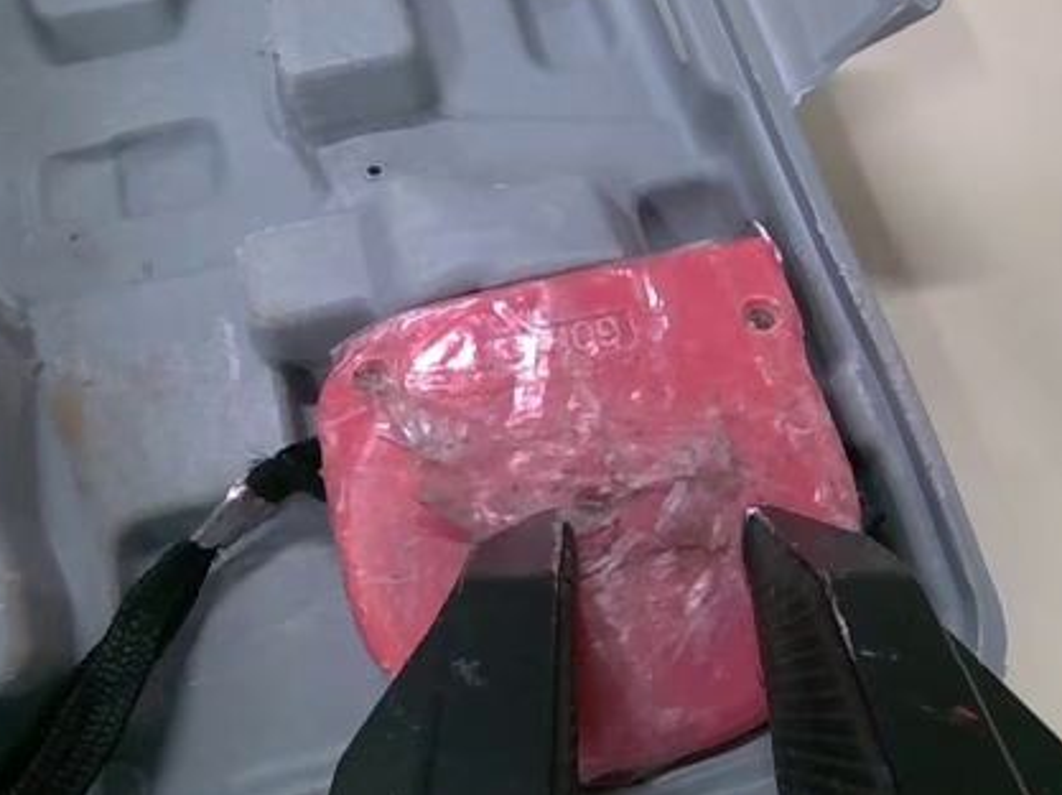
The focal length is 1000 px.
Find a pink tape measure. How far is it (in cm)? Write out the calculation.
Position in the image: (571, 426)
Endpoints: (533, 278), (663, 768)
Size in pixels = √((663 - 533)² + (768 - 278)²) = 507 px
Physical size ≈ 5.3 cm
Depth = focal length × physical size / size in pixels = 1000 × 5.3 / 507 = 10.5 cm
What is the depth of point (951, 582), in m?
0.104
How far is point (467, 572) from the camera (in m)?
0.085
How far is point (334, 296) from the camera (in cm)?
12.0
